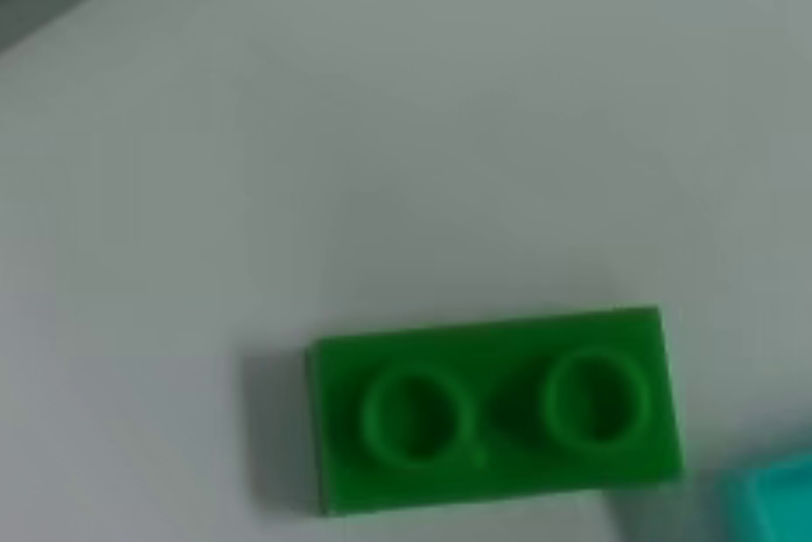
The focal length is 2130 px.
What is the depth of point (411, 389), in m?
0.188
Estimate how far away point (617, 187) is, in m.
0.199
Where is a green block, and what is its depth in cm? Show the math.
Location: (495, 410)
Opposite edges: (318, 428), (670, 394)
Span in pixels = sqrt((670 - 318)^2 + (428 - 394)^2) = 354 px
Real span ≈ 3.1 cm
Depth = focal length * real span / span in pixels = 2130 * 3.1 / 354 = 18.7 cm
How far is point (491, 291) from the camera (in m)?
0.197
